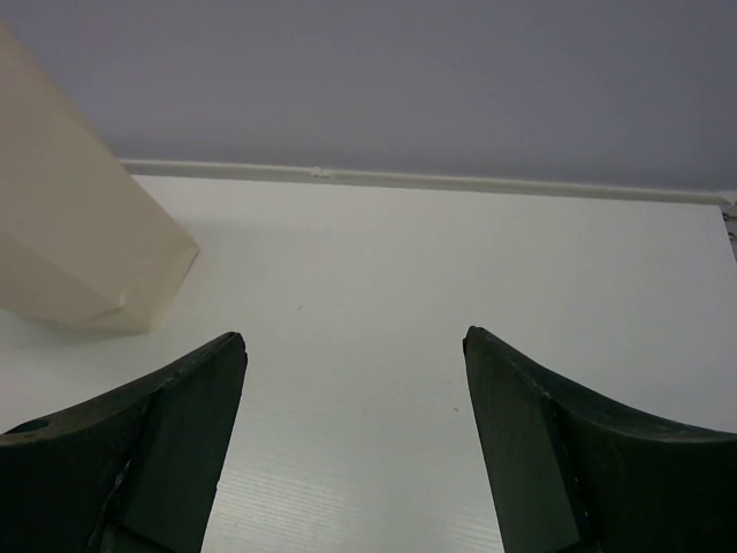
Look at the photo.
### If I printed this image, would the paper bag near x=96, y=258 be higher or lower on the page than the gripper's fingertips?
higher

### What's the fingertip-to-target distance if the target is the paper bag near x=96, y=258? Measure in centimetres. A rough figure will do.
approx. 37 cm

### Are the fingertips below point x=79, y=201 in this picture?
yes

